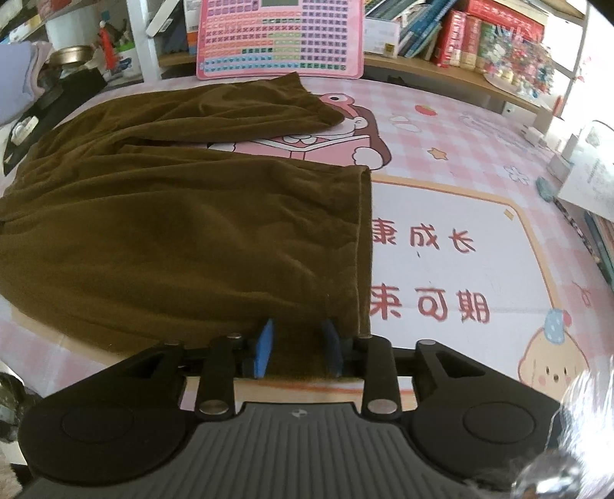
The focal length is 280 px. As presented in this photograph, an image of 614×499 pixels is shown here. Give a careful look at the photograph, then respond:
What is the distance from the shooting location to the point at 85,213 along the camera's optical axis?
0.611 ft

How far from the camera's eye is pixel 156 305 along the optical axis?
0.515ft

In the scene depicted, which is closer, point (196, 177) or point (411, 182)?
point (196, 177)

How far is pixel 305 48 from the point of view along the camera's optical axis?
16.52 inches

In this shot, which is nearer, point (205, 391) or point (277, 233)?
point (205, 391)

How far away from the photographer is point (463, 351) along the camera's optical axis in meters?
0.160

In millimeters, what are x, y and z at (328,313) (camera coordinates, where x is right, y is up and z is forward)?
(17, -31, 152)

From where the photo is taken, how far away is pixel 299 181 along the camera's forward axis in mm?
228

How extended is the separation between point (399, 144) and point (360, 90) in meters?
0.181

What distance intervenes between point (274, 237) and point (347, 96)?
31.4 centimetres

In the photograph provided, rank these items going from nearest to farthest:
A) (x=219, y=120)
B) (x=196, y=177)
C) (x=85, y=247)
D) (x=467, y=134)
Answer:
(x=85, y=247) → (x=196, y=177) → (x=219, y=120) → (x=467, y=134)

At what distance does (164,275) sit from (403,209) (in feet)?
0.650

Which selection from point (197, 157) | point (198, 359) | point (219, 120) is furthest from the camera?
point (219, 120)

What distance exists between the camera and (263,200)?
22.3 cm

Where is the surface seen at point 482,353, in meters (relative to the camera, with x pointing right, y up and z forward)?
(0.127, -0.067, 0.158)

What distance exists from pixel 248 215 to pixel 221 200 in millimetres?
28

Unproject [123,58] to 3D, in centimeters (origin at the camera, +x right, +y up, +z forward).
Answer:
(-43.7, 49.7, 49.2)

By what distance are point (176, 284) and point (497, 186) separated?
1.111 ft

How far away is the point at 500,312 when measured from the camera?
176mm

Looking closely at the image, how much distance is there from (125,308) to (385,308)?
0.553 ft

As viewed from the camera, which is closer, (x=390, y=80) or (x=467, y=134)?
(x=467, y=134)

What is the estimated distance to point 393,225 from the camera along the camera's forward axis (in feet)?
0.744

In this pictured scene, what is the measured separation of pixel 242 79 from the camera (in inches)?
17.52
